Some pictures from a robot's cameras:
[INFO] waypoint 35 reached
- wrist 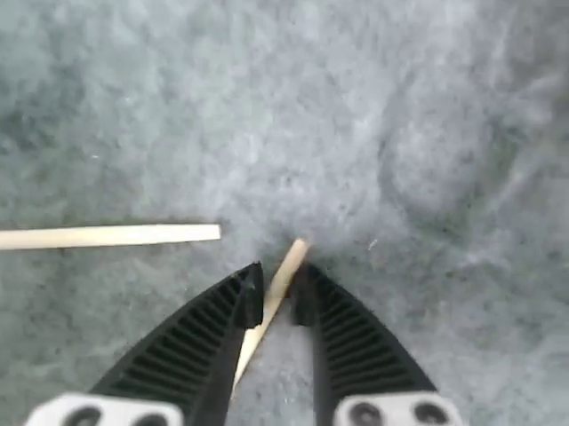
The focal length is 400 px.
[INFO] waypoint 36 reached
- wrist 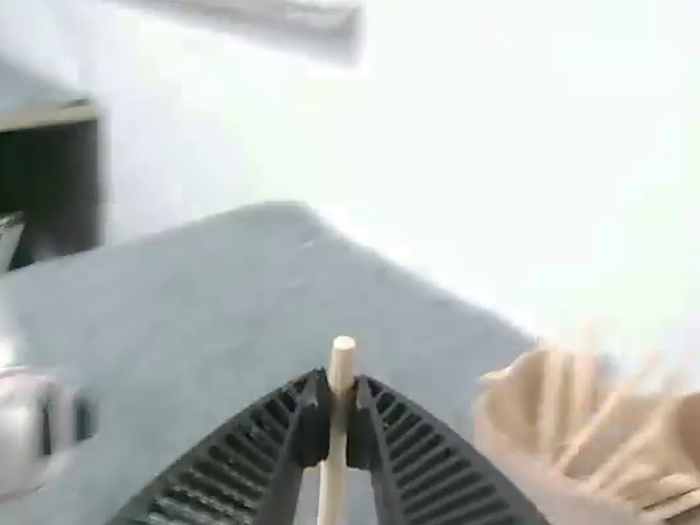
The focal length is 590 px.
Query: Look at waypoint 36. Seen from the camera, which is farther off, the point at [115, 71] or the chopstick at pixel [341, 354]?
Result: The point at [115, 71]
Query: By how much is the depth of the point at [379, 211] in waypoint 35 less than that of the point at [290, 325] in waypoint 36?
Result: 43.6 cm
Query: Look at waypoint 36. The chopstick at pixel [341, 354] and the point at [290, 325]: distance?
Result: 44.0 cm
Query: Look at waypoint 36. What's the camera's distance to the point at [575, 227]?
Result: 51.2 cm
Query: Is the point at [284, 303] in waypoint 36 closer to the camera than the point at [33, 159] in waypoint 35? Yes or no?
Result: No
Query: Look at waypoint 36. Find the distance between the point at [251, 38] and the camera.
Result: 74.0 cm
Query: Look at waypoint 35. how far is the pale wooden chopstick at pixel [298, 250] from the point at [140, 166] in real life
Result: 5.7 cm
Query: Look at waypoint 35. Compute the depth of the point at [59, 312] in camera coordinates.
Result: 14.5 cm
